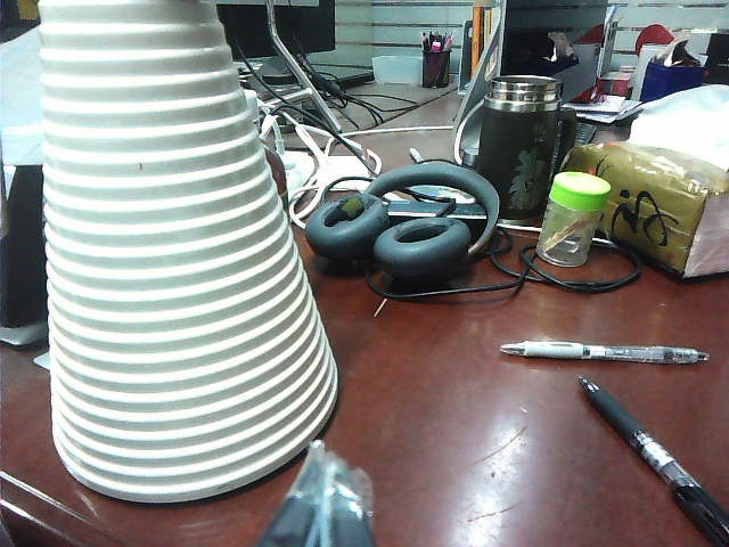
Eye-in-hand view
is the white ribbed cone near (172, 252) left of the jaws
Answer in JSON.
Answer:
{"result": true}
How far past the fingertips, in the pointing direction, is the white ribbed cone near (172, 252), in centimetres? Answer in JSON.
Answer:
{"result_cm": 14.5}
